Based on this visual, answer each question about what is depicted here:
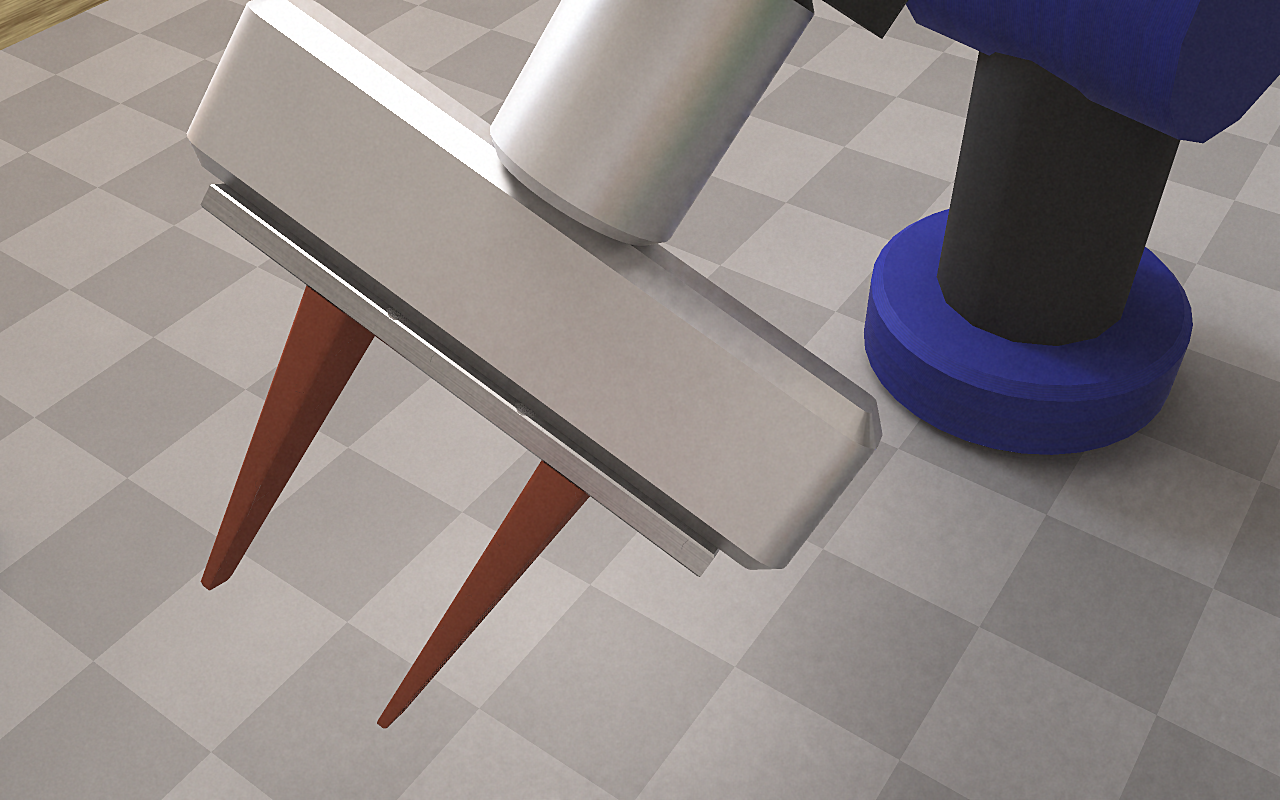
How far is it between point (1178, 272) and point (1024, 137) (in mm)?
175

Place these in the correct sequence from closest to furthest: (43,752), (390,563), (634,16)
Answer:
(634,16), (43,752), (390,563)

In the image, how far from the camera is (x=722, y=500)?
0.236 m

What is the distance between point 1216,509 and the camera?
0.420 m

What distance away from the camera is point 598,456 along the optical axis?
0.806 feet

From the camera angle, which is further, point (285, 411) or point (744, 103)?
point (285, 411)

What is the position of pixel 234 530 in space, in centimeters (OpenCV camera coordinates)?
(-9.4, 3.0, 27.8)

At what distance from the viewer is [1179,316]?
442 millimetres

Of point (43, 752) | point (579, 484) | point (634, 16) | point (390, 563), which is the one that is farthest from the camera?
point (390, 563)

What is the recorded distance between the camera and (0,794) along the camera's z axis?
353mm

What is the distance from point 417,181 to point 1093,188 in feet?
0.791

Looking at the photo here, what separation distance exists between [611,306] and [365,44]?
0.079 m

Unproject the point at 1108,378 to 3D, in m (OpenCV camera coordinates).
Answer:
(0.164, -0.008, 0.419)

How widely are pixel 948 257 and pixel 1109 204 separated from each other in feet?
0.221

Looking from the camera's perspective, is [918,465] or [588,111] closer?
[588,111]

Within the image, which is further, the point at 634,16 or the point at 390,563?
the point at 390,563

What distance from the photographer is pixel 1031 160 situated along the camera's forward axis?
0.387 meters

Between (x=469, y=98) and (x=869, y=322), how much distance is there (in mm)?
279

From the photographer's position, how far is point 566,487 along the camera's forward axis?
24.6 centimetres

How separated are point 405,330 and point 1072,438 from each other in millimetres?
275

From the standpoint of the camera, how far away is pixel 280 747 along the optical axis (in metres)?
0.362

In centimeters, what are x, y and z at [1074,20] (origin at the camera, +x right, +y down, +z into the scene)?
(12.3, -10.7, 33.8)

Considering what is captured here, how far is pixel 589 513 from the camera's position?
426mm
